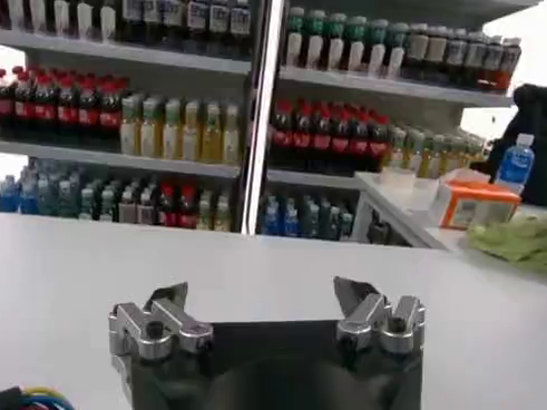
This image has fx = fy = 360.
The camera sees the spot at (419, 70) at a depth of 133.9 centimeters.
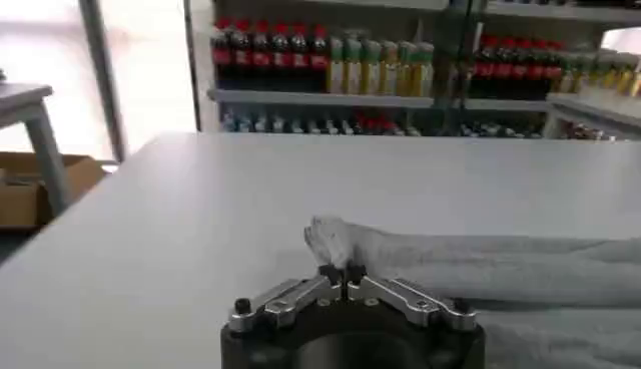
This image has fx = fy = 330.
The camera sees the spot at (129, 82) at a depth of 174.4 centimeters.
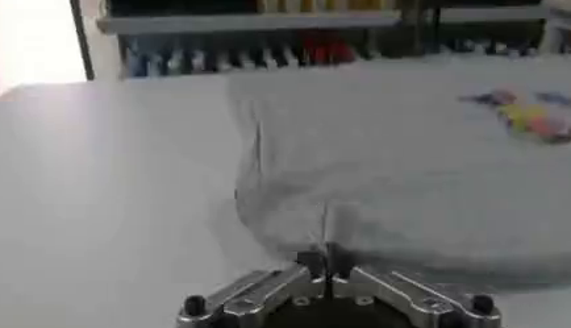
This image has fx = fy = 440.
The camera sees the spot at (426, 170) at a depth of 35.0 centimeters.
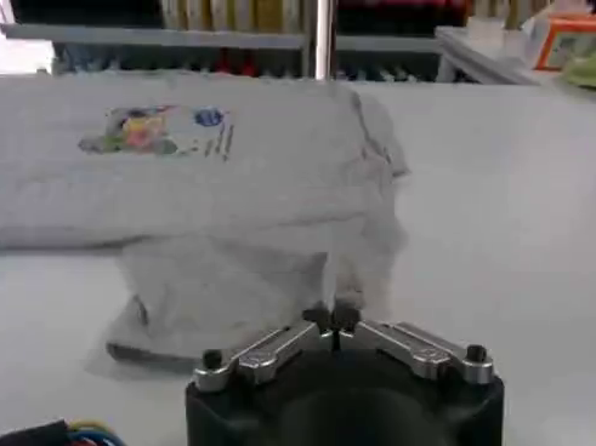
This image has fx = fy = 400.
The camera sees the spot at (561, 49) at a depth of 73.9 centimeters.
